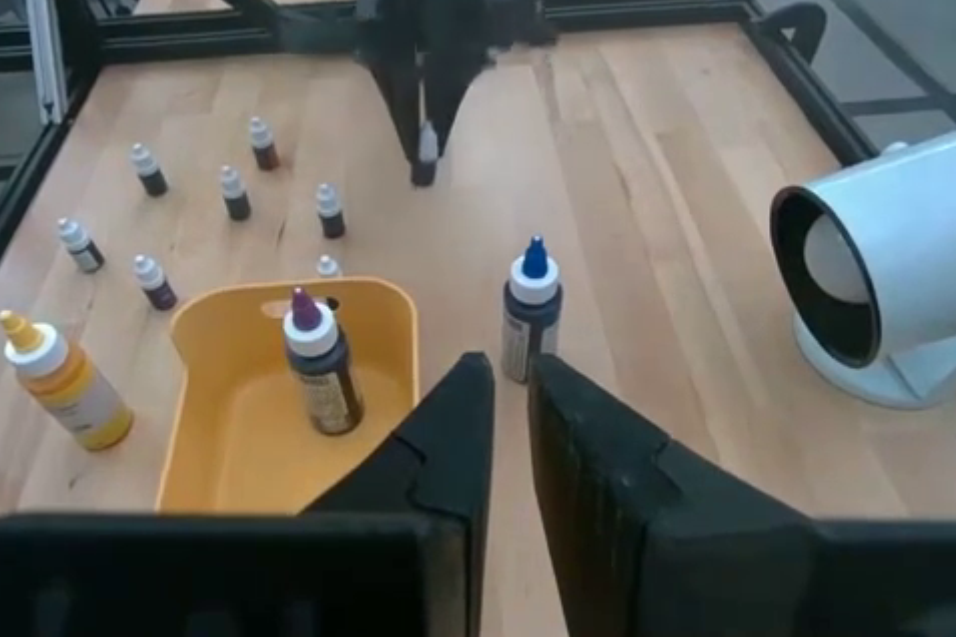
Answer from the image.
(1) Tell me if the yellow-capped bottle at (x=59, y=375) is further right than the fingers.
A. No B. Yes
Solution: A.
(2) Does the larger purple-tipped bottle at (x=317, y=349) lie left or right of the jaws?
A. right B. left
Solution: B.
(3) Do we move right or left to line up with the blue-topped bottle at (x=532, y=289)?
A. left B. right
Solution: B.
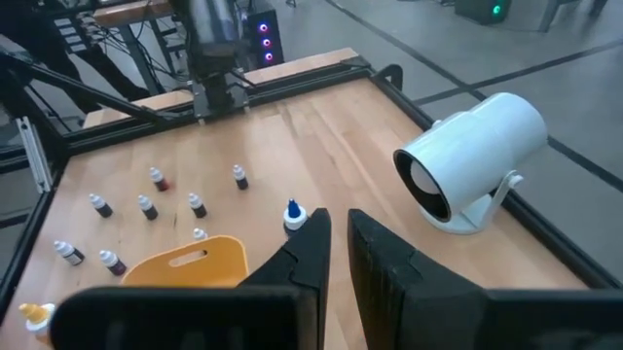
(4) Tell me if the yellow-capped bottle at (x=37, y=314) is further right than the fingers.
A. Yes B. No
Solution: B.
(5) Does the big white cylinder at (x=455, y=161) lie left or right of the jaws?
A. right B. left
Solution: A.
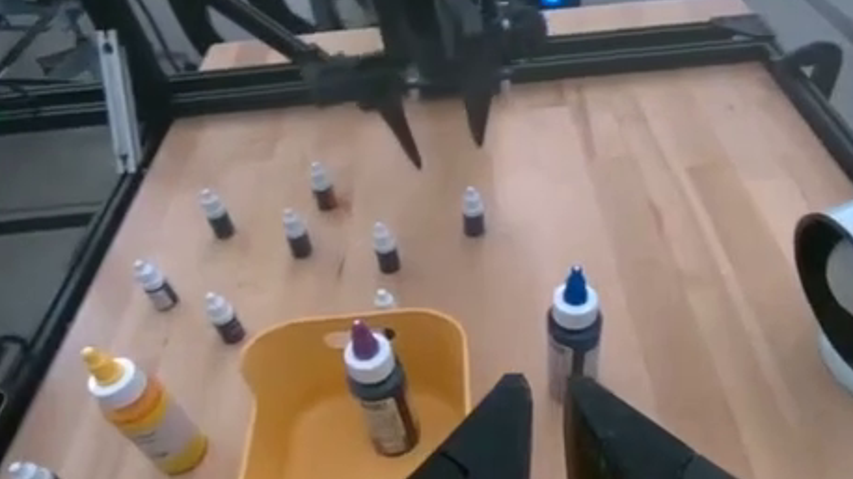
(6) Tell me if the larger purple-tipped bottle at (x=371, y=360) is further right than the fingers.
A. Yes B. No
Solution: B.
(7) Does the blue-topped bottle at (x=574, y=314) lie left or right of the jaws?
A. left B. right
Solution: B.
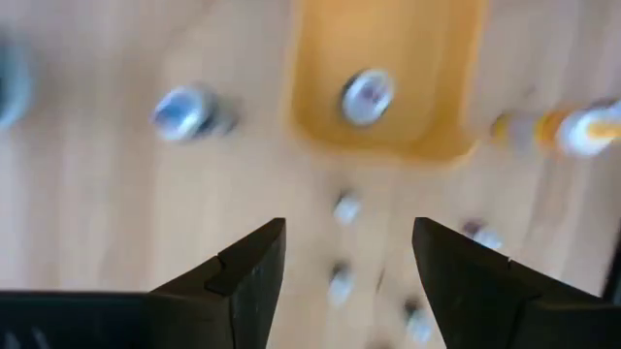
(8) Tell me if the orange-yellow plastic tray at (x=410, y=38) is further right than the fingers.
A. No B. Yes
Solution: B.
